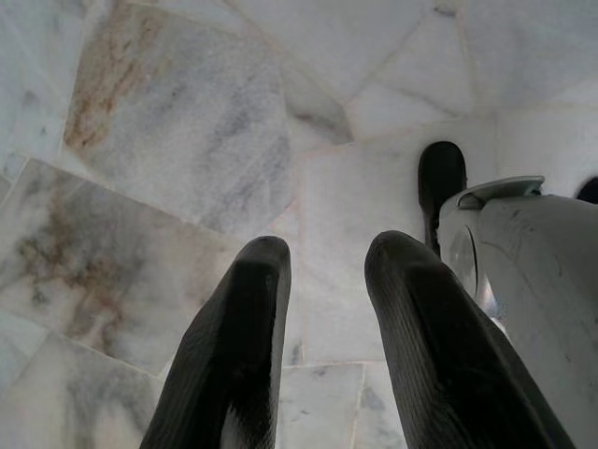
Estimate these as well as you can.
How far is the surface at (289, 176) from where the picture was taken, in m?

~0.648 m.

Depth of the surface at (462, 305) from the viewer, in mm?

~66 mm.

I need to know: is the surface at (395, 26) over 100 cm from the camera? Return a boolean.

False

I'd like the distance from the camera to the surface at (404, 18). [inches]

~23.0 in.

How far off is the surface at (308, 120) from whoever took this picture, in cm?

~62.8 cm.

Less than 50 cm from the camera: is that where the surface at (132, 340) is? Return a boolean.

False

